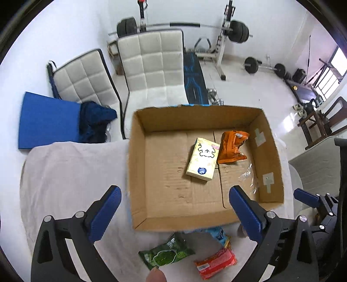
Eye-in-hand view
Is the spot at [93, 215] further away from the camera than the cream tissue pack seen at [202, 159]?
A: No
B: Yes
A

Is the spot at [218, 93] further away from the camera than the open cardboard box seen at [139, 173]?
A: No
B: Yes
B

Is the spot at [236, 98] further away from the camera than the green packet seen at [166, 253]?
A: No
B: Yes
B

Is the spot at [163, 92] further away from the camera than the spot at [142, 182]?
A: Yes
B: No
A

Is the orange snack bag seen at [232, 146] further away from the camera than the spot at [179, 222]?
A: Yes
B: No
A

What depth would a depth sensor at the camera report for the spot at [229, 254]?
A: 24.3 centimeters
B: 11.7 centimeters
C: 50.7 centimeters
A

